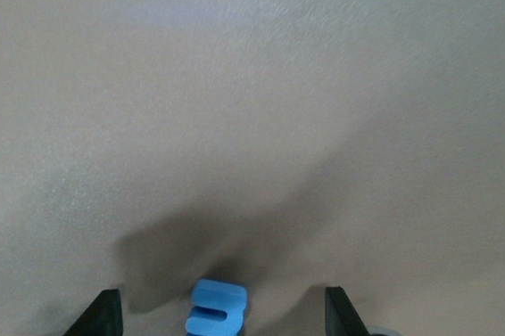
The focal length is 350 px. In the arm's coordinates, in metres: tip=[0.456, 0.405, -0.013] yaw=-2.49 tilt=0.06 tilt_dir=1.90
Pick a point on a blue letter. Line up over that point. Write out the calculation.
Blue letter: at (216, 322)
Spot straight below the gripper: (223, 292)
Gap right in the image ≈ -0.001 m
Gap up in the image ≈ -0.005 m
Image right, in the arm's axes = (cos(yaw), sin(yaw)) = (cos(-2.49), sin(-2.49)) = (-0.795, -0.606)
Image up, in the arm's axes = (-sin(yaw), cos(yaw)) = (0.606, -0.795)
Move = gap right × image right + gap up × image up = -0.001 × (-0.795, -0.606) + (-0.005) × (0.606, -0.795) = (-0.002, 0.005) m
Target = tip + move = (0.456, 0.405) + (-0.002, 0.005) = (0.454, 0.410) m
Length of the move = √((-0.002)² + 0.005²) = 0.005 m
Already lined up (within 0.02 m)? 0.005 < 0.02, so yes
